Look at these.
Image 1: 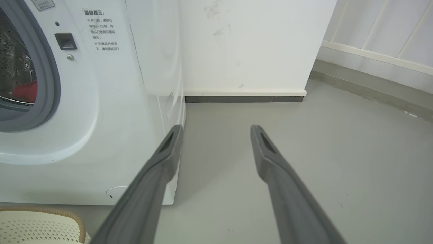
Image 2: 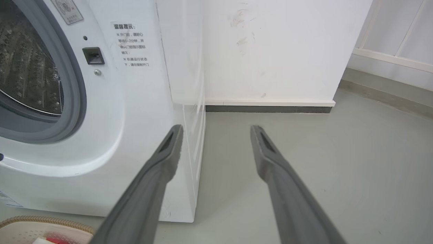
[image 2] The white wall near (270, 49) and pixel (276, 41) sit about four centimetres from each other.
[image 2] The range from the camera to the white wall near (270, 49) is seventy-seven centimetres.
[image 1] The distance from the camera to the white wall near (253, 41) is eighty centimetres.
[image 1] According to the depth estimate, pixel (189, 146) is seventy-four centimetres from the camera.
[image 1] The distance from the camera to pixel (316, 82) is one hundred twenty-three centimetres.
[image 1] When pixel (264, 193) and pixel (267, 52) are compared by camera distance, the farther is pixel (267, 52).
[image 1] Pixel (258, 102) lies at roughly one hundred one centimetres from the camera.
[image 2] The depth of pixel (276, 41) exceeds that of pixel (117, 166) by forty-two centimetres.
